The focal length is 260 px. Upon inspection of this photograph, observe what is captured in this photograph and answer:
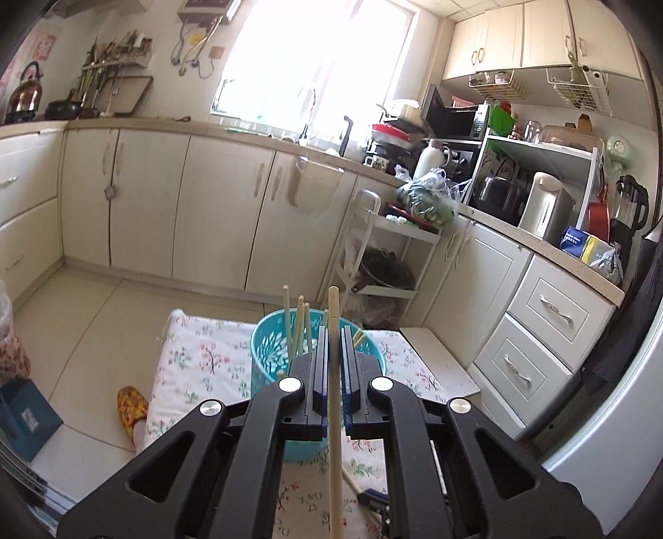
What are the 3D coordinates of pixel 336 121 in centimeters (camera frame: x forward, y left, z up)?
(145.1, -4.4, 95.9)

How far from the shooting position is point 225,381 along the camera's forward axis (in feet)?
1.063

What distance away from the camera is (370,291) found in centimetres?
102.1

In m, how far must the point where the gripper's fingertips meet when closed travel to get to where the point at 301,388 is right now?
0.055

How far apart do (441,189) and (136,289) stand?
1454 mm

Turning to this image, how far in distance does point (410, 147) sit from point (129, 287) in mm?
1633

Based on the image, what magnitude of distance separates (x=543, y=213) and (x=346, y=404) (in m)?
1.127

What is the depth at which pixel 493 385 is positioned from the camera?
66.6 centimetres

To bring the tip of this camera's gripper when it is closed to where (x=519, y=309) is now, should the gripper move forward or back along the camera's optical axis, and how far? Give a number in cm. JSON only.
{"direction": "forward", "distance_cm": 51.0}

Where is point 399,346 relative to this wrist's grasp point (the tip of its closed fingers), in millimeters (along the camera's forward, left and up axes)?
(405, -157, -136)

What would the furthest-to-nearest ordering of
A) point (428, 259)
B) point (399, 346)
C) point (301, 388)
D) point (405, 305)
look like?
point (405, 305) → point (428, 259) → point (399, 346) → point (301, 388)

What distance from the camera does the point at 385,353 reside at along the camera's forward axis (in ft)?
1.654

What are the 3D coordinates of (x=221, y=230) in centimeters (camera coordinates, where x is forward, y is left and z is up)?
(102.5, 46.3, 17.0)

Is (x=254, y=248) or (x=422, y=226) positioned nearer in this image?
(x=422, y=226)

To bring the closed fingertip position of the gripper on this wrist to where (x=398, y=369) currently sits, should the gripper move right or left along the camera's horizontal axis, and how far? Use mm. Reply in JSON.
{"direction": "right", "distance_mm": 137}

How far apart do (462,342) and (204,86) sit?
187.4 centimetres

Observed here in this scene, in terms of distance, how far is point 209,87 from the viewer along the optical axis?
3.653ft

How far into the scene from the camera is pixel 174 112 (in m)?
1.106

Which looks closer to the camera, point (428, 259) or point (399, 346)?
point (399, 346)

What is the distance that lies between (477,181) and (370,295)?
77.8cm

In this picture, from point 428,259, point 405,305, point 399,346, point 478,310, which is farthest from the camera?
point 405,305

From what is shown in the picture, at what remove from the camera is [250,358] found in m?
0.384

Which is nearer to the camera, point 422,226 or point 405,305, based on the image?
point 422,226

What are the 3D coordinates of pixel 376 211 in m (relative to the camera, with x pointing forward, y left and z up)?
(0.897, -0.172, 0.212)

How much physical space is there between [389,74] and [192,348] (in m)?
1.915

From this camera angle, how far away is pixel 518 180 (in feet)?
3.676

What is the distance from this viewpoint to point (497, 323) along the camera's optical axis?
712 mm
